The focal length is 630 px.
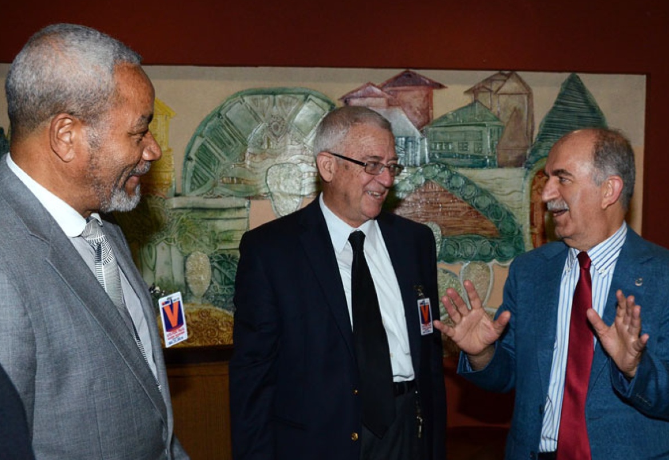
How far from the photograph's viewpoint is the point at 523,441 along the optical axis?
230 centimetres

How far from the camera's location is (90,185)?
5.07 feet

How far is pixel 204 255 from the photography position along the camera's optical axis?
4.16 metres

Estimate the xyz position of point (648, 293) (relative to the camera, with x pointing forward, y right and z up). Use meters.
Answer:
(2.17, 1.08, -0.22)

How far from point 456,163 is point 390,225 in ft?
5.81

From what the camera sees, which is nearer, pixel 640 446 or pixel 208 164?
pixel 640 446

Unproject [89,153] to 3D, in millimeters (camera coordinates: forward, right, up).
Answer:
(1518, -596, 185)

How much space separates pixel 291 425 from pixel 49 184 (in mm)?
1379

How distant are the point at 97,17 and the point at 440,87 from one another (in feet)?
7.44

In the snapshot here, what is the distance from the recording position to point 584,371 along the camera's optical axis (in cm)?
219

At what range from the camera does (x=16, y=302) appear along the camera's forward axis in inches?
49.5

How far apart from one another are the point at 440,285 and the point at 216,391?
1728mm

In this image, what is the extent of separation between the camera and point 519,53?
4.36 metres

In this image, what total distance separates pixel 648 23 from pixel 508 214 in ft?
5.57

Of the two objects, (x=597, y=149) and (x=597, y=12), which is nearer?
(x=597, y=149)

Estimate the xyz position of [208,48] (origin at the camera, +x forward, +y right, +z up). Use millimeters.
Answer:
(4039, -813, 1171)

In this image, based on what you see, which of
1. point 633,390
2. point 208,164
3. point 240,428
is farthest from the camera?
point 208,164

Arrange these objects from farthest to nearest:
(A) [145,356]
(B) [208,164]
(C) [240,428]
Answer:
1. (B) [208,164]
2. (C) [240,428]
3. (A) [145,356]

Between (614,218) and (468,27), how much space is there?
93.6 inches

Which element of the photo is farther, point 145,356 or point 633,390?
point 633,390

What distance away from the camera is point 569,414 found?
2174 mm

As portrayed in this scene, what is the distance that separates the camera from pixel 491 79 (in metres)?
4.36

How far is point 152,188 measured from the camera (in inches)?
161
